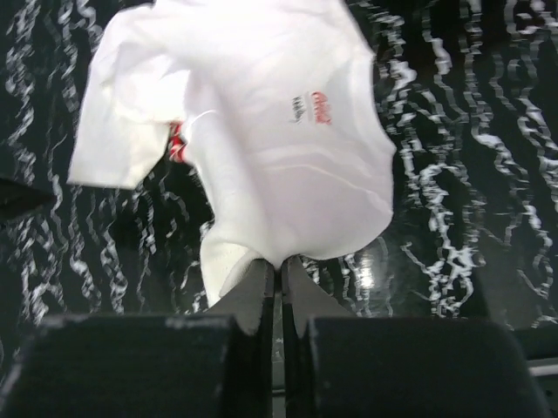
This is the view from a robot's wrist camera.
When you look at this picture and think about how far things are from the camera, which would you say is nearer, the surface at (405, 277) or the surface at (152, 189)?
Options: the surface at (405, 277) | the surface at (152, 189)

the surface at (405, 277)

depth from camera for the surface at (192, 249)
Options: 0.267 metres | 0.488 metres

0.488 metres

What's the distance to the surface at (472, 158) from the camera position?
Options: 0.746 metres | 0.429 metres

0.429 metres

